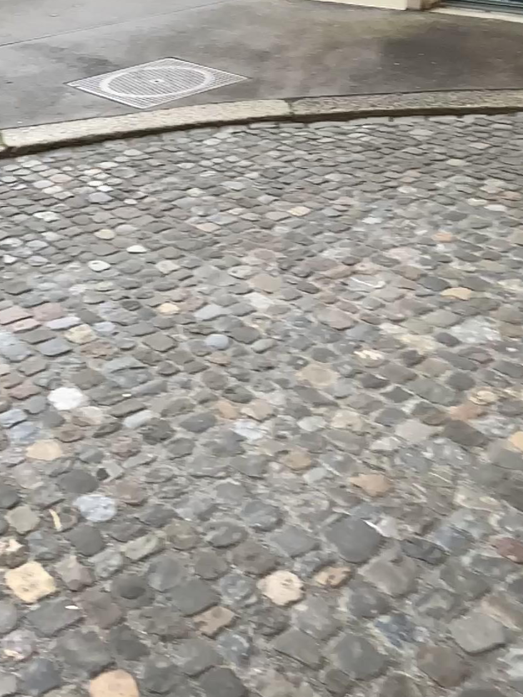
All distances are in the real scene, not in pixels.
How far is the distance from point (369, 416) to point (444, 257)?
1090mm

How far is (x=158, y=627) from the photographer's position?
203cm

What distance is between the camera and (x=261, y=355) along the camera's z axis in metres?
3.00

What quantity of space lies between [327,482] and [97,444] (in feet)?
2.04

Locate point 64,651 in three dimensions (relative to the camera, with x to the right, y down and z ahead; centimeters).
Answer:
(-38, 58, 200)

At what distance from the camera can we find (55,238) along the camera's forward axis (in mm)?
3969

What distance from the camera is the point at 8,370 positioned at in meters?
3.02

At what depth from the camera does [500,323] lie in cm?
309

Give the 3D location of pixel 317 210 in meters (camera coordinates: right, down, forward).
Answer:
(0.23, -0.56, 4.05)

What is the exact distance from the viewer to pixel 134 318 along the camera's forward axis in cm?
328

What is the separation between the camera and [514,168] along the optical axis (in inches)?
172

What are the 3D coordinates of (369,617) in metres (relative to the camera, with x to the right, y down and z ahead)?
(0.21, 0.53, 2.02)

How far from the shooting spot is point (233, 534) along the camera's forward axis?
7.47 ft

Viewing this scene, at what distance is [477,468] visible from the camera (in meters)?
2.44
